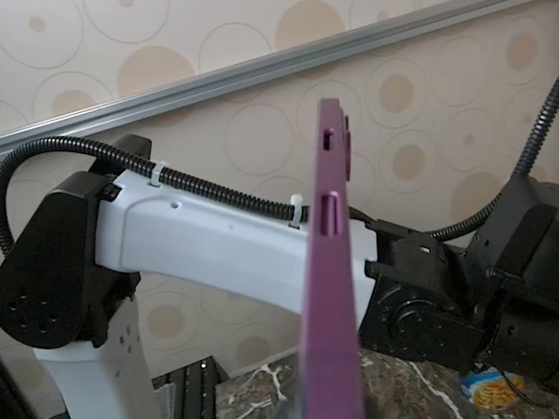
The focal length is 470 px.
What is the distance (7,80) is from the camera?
24.63 inches

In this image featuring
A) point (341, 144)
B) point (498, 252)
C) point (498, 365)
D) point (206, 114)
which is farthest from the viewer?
point (206, 114)

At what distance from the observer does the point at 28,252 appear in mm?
287

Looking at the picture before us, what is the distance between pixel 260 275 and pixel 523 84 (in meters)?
0.643

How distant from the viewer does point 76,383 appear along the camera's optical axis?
365mm

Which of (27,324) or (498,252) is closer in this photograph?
(498,252)

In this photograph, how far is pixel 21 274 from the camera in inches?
11.58

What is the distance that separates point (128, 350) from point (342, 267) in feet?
1.086

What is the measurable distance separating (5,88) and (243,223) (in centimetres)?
49.4

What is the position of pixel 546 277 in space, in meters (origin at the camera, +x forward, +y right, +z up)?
(0.278, 0.166, -0.039)

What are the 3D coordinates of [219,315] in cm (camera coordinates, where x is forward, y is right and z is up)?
(80.4, -9.3, -16.0)

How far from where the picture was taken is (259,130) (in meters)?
0.693

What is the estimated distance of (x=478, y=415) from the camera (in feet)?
1.916

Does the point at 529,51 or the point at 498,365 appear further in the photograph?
the point at 529,51

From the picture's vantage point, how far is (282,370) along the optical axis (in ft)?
2.488

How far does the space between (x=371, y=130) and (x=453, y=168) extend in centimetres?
16.6

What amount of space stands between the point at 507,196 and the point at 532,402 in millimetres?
391

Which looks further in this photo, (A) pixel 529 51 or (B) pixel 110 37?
(A) pixel 529 51

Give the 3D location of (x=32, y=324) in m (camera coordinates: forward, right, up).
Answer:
(0.311, -0.148, -0.064)

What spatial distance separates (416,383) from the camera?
0.655 m

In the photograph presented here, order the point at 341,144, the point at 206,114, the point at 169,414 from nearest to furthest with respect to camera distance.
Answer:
the point at 341,144, the point at 206,114, the point at 169,414

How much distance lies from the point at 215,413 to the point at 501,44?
0.688m

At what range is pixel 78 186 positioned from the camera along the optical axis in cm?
28.2
